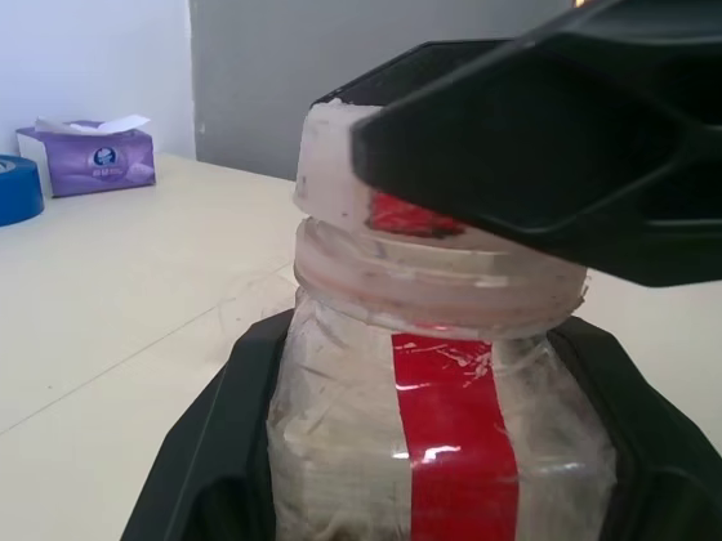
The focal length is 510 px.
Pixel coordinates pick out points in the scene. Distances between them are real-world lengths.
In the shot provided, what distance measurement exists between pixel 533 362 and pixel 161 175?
71.2cm

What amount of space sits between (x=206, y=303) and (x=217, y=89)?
0.568 metres

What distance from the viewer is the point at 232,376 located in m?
0.071

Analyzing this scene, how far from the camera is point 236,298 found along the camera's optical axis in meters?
0.382

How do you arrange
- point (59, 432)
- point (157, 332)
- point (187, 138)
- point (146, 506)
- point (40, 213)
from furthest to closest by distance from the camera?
point (187, 138)
point (40, 213)
point (157, 332)
point (59, 432)
point (146, 506)

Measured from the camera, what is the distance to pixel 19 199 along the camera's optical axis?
497 millimetres

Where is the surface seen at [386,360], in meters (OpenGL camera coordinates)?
(0.003, -0.011, -0.064)

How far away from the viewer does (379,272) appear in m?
0.061

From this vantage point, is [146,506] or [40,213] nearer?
[146,506]

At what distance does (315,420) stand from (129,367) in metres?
0.271

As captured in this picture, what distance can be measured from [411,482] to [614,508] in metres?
0.025

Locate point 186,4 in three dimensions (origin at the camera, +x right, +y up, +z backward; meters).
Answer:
(-0.269, 0.411, -0.793)

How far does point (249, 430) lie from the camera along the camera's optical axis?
62mm

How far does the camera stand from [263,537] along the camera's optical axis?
61 mm

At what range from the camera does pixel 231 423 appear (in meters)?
0.064

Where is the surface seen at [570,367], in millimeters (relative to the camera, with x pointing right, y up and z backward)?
(29, -14, -70)

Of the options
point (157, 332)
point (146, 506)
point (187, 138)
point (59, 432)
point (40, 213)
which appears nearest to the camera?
point (146, 506)

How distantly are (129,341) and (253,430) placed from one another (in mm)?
291

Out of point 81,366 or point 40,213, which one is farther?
point 40,213

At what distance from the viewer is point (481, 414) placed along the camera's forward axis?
0.198 ft

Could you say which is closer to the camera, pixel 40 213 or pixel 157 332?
pixel 157 332

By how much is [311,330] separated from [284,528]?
0.97 inches

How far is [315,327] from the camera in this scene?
0.069 metres
